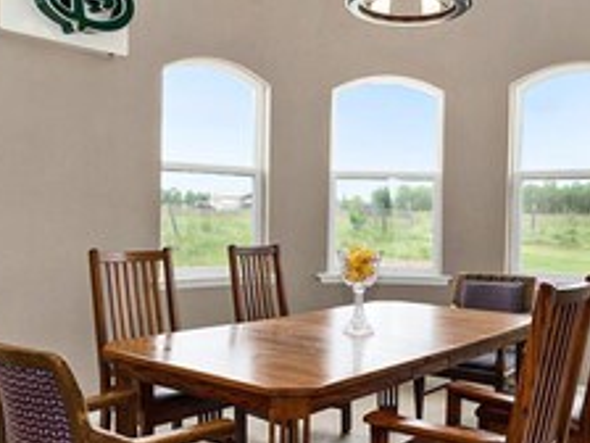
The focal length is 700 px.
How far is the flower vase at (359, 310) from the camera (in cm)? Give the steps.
Edge pixels: (359, 283), (359, 338)
Physical size ≈ 24.3 cm
Size in the image = 338 − 283 = 55 px
Distance from the camera = focal length × physical size ÷ size in the image = 700 × 24.3 ÷ 55 = 309.3 cm
